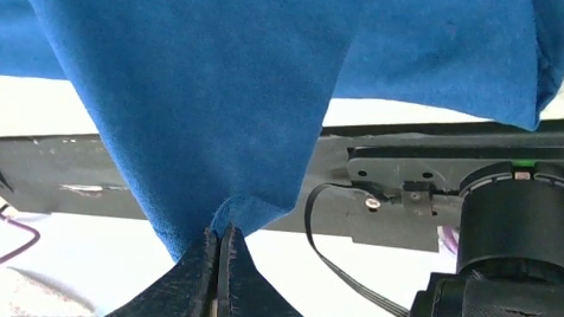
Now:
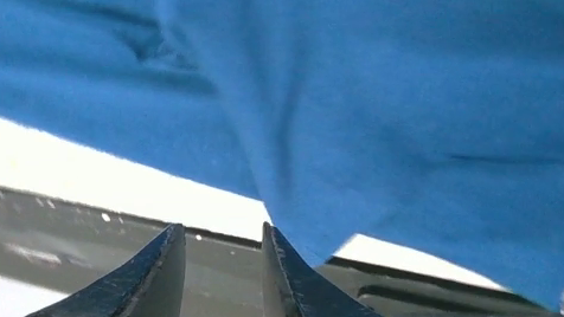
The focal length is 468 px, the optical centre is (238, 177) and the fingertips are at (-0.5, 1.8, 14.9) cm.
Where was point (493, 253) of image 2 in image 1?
[445, 81]
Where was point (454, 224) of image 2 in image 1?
[394, 58]
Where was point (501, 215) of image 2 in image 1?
[436, 34]
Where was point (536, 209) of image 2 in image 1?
[470, 15]
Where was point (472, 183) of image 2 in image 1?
[393, 7]
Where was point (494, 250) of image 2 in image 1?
[445, 76]
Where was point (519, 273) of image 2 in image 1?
[481, 98]
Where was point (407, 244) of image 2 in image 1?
[363, 96]
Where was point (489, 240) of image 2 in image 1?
[435, 66]
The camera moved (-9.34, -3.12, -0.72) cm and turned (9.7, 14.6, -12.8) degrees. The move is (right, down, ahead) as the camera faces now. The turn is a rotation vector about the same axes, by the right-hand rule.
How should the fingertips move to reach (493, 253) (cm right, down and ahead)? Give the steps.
In image 1: (445, 81)
Lens distortion: small
With the camera's turn undone = (445, 81) rotated by (-9.7, -14.6, 12.8) degrees = (319, 197)
Parallax in x = 319 - 493 = -174 px
Pixels from centre = 319 - 238 = 81 px
Depth = (focal length * move right - pixels from centre * move ahead) / parallax = (468 * (-9.34) - 81 * (-0.72)) / (-174) = (-4371.12 - (-58.32)) / (-174) = -4312.8 / (-174) = 24.8 cm
Right of the camera ~ 13.7 cm
Down from the camera ~ 4.1 cm
Offset = (right, down, depth) - fingertips = (13.7, 4.1, 24.8) - (-0.5, 1.8, 14.9) = (14.2, 2.3, 9.9) cm
Is that point where the fingertips would close? no
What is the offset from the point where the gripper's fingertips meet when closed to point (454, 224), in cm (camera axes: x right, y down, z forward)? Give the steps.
In image 1: (394, 58)
Lens distortion: small
With the camera's turn undone = (394, 58) rotated by (-9.7, -14.6, 12.8) degrees = (280, 165)
Parallax in x = 280 - 454 = -174 px
Pixels from centre = 280 - 238 = 42 px
Depth = (focal length * move right - pixels from centre * move ahead) / parallax = (468 * (-9.34) - 42 * (-0.72)) / (-174) = (-4371.12 - (-30.24)) / (-174) = -4340.88 / (-174) = 24.9 cm
Right of the camera = (x - centre x) * depth / focal length = (454 - 238) * 24.9 / 468 = 11.5 cm
Down from the camera = (y - centre y) * depth / focal length = (224 - 177) * 24.9 / 468 = 2.5 cm
Offset = (right, down, depth) - fingertips = (11.5, 2.5, 24.9) - (-0.5, 1.8, 14.9) = (12.0, 0.7, 10.0) cm
Is that point where the fingertips would close? no
